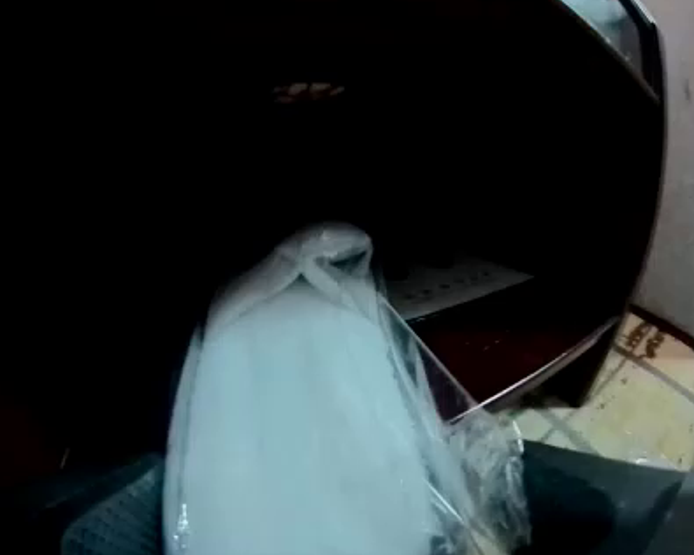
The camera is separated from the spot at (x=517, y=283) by twenty-six centimetres.
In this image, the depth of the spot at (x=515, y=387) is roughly thirteen centimetres.
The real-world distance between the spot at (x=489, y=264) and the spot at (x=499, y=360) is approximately twenty centimetres.
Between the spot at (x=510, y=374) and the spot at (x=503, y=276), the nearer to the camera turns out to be the spot at (x=510, y=374).
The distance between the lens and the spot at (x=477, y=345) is seventeen centimetres.
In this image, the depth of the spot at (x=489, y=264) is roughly thirty-two centimetres.
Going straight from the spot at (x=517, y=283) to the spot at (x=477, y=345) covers fourteen centimetres.
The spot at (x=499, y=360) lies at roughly fifteen centimetres from the camera.
